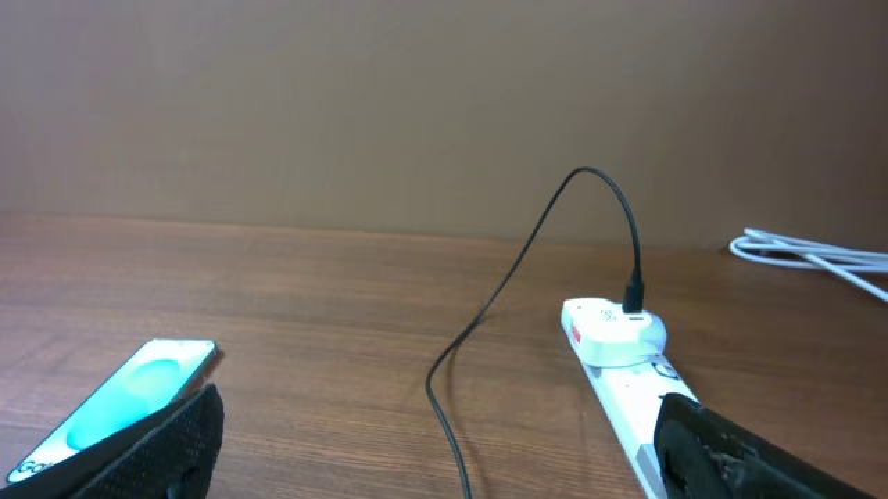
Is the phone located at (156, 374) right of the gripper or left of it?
Left
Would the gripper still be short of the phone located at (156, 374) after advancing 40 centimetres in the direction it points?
No
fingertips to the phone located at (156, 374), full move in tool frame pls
Left: 23.4 centimetres; down: 17.6 centimetres; forward: 21.7 centimetres
